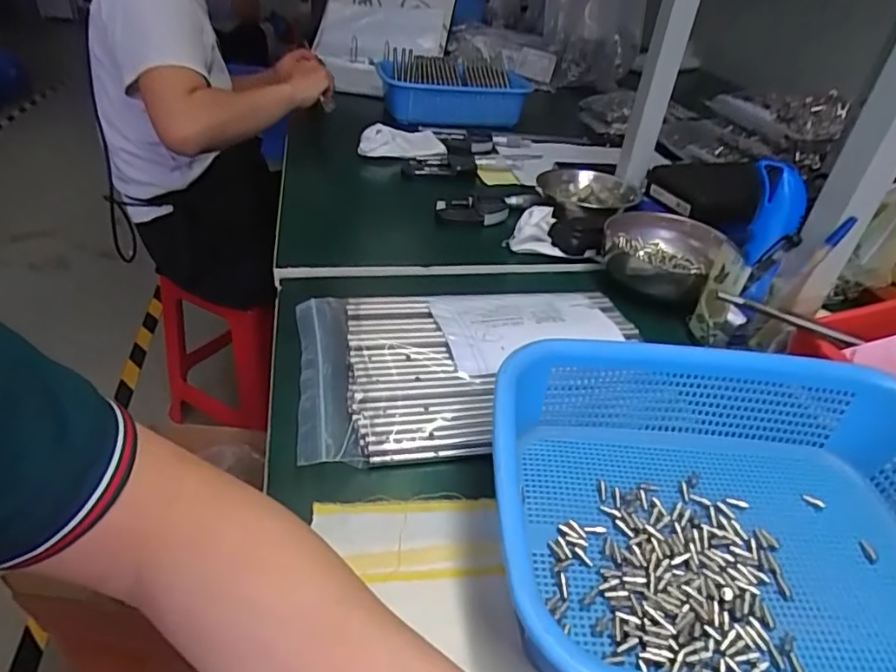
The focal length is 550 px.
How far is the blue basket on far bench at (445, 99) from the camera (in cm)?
104.5
